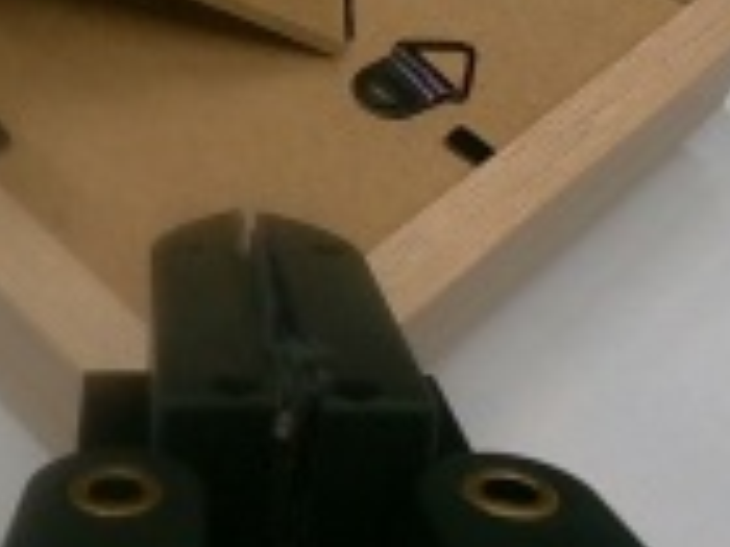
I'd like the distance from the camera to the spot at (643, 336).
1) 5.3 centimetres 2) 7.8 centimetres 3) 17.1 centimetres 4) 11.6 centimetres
3)
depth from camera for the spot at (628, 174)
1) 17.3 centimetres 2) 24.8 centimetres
1)
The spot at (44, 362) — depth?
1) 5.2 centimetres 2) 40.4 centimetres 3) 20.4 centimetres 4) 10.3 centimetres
4)
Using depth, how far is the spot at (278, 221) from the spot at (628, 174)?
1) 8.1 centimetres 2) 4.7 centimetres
1)
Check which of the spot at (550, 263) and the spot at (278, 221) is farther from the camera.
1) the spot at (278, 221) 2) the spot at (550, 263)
2)
